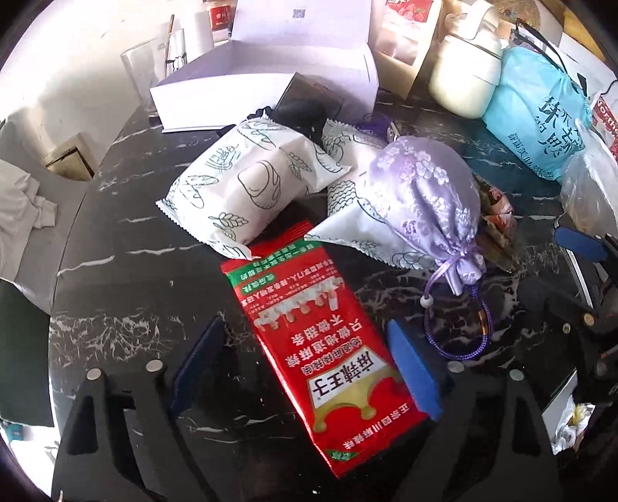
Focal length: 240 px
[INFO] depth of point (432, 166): 8.6 cm.
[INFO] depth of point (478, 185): 10.8 cm.
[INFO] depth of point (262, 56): 29.1 cm.
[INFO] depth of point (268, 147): 12.0 cm.
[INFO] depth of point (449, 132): 22.4 cm.
